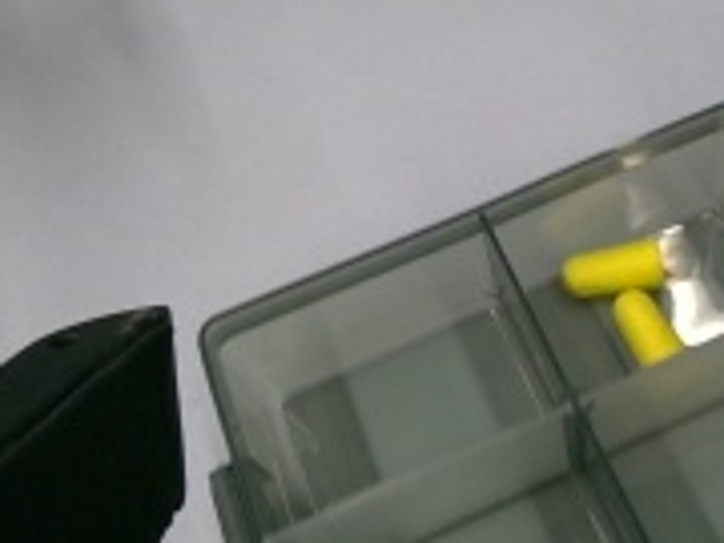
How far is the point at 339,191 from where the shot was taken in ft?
0.821

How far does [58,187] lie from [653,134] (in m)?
0.177

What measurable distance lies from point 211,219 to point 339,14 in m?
0.080

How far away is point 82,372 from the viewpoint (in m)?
0.078

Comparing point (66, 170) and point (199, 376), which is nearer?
point (199, 376)

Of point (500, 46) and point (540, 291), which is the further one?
point (500, 46)

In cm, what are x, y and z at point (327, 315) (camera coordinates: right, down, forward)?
(-0.7, 1.0, 19.7)

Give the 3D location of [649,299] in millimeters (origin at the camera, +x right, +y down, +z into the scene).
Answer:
(69, 7, 201)

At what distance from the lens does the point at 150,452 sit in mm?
84

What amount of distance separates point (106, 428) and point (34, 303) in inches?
7.58

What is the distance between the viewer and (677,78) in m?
0.238

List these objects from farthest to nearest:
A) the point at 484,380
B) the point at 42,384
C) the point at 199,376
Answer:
the point at 199,376, the point at 484,380, the point at 42,384

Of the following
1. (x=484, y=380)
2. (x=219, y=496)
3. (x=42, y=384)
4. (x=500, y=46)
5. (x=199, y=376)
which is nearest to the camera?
(x=42, y=384)

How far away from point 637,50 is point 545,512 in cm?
13.7

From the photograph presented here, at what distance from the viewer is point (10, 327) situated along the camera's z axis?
25.7 centimetres

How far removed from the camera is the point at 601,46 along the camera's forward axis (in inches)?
9.86

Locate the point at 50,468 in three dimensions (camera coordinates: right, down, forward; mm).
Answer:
(-23, 15, 71)

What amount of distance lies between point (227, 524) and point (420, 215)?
0.323ft

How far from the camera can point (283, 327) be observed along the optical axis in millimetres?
194

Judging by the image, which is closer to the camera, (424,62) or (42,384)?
(42,384)

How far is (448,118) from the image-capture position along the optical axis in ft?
0.829

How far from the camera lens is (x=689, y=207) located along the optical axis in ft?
0.689

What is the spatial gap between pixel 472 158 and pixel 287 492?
0.336 feet
